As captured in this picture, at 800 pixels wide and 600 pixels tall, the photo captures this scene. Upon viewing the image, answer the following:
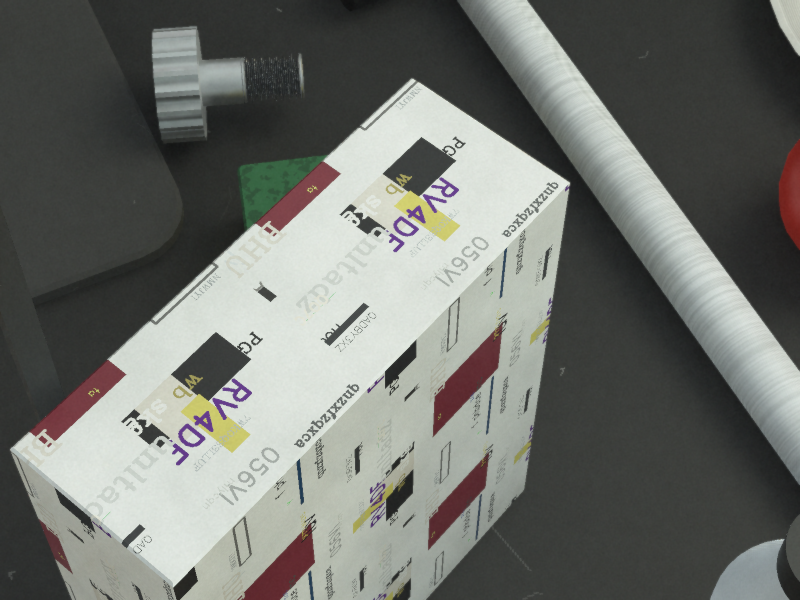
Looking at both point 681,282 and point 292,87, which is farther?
point 292,87

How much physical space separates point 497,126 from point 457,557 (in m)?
0.206

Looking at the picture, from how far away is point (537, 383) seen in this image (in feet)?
1.923

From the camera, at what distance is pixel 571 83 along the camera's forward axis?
73.2cm

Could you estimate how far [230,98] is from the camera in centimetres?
72.8

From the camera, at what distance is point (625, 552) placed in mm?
647

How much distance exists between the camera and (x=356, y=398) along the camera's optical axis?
452 mm

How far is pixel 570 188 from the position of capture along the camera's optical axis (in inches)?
28.93

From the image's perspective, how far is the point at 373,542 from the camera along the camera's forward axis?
54.0 centimetres

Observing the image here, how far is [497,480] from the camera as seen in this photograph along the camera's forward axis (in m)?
0.619

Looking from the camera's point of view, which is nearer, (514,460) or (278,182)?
(514,460)

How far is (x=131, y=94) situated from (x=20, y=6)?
0.237ft

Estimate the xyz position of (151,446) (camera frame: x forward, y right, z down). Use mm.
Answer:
(444, -64, 38)

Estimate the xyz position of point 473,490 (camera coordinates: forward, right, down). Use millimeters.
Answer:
(600, 25, 66)

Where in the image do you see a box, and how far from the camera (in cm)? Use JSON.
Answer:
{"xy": [321, 384], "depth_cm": 45.4}

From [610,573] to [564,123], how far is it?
19.5cm

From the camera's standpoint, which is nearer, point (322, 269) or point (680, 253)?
point (322, 269)

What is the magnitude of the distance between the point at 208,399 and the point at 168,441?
0.016m
